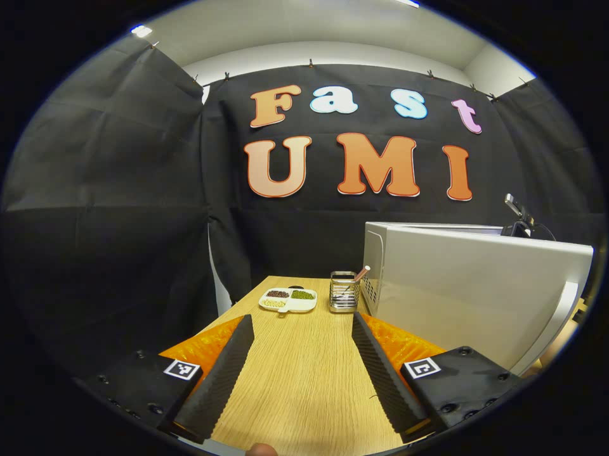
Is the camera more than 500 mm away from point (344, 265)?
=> yes
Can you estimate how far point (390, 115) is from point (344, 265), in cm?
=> ~86.5 cm
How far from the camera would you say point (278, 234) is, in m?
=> ~0.928 m
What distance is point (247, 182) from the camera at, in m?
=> ~0.913 m
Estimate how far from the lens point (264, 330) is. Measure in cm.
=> ~39.2 cm
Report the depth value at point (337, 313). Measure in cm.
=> ~50.5 cm
